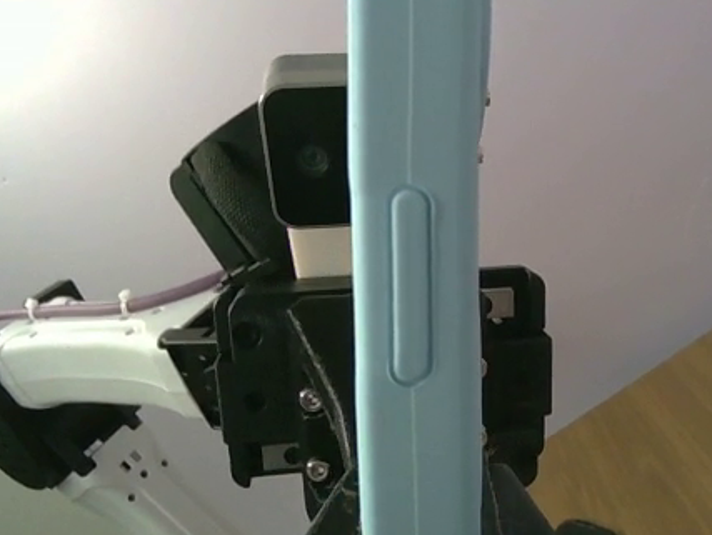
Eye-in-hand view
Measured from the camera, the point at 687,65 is 694 millimetres away.
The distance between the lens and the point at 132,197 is 765 millimetres.
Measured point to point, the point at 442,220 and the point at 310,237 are 130 millimetres apart.
